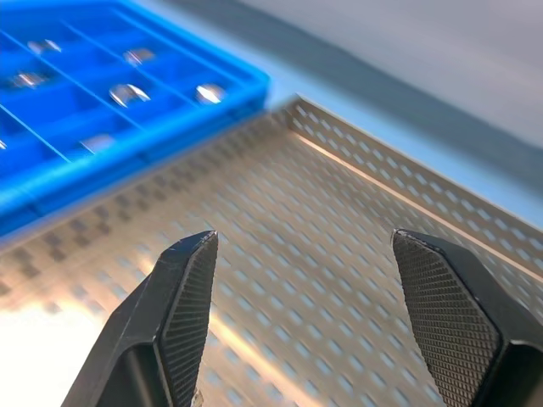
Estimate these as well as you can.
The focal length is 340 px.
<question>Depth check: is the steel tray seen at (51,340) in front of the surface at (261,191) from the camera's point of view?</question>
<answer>Yes</answer>
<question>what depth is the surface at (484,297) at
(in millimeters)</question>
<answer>64 millimeters</answer>
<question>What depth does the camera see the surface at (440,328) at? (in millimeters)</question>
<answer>76 millimeters</answer>
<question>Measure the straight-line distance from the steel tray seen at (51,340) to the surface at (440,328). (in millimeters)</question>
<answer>210 millimeters</answer>
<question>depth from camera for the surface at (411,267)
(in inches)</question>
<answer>3.6 inches</answer>
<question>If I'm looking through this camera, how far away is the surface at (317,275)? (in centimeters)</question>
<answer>26.4 centimeters</answer>
